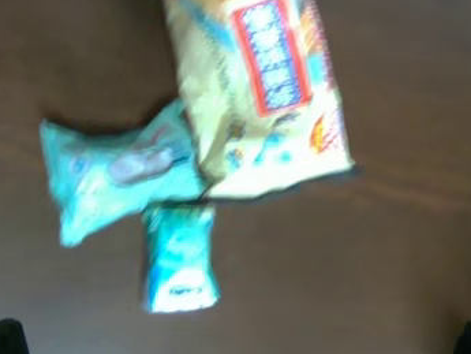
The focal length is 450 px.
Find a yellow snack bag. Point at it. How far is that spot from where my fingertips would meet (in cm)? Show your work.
Where the fingertips would meet: pixel (233, 346), depth: about 9.5 cm
Yellow snack bag: pixel (260, 97), depth: about 34.4 cm
Forward = object depth - fingertip depth = 34.4 - 9.5 = 24.9 cm
Right of the fingertips: about 1.8 cm
Down from the fingertips: about -10.4 cm
Total distance = sqrt(forward^2 + right^2 + down^2) = sqrt(24.9^2 + 1.8^2 + (-10.4)^2) = 27.0 cm
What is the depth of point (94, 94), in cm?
33.7
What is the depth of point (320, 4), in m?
0.434
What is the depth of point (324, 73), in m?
0.331
